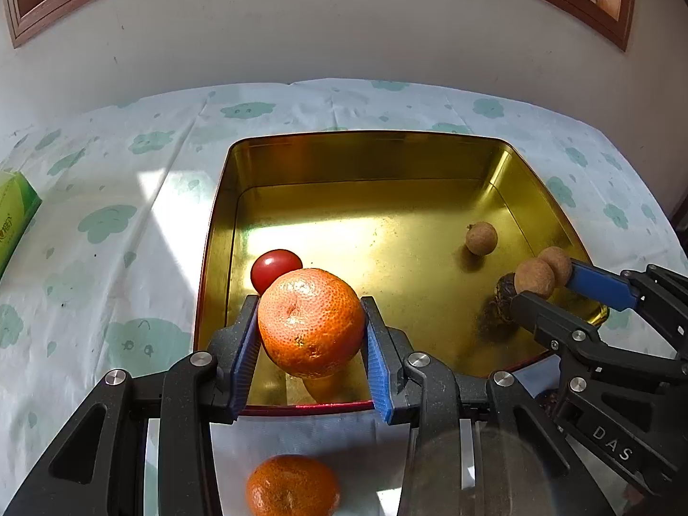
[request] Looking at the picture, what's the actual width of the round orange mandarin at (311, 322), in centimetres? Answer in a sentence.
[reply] In reality, the round orange mandarin at (311, 322) is 3.8 centimetres wide.
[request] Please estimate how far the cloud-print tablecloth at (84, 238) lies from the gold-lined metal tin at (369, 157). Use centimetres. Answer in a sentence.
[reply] Measured in 3D, the distance from the cloud-print tablecloth at (84, 238) to the gold-lined metal tin at (369, 157) is 26.1 centimetres.
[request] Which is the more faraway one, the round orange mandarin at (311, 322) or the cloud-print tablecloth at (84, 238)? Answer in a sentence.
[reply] Between the round orange mandarin at (311, 322) and the cloud-print tablecloth at (84, 238), the greater distance from the camera belongs to the cloud-print tablecloth.
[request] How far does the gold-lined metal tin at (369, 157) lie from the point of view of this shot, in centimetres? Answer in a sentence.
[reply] Seen from the camera, the gold-lined metal tin at (369, 157) lies at a depth of 22.5 centimetres.
